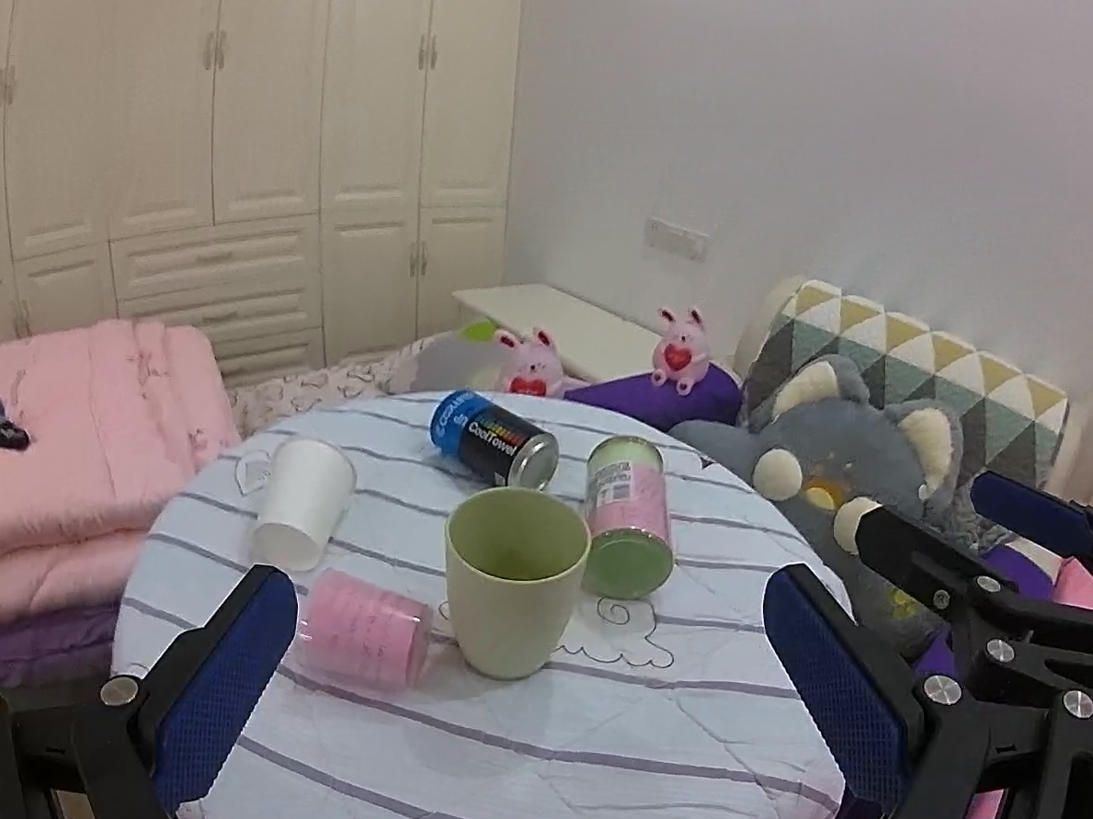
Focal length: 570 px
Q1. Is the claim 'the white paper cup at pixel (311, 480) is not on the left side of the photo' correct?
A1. No

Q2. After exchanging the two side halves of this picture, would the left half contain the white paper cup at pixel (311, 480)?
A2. No

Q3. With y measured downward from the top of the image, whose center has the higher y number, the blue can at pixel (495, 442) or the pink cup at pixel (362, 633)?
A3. The pink cup

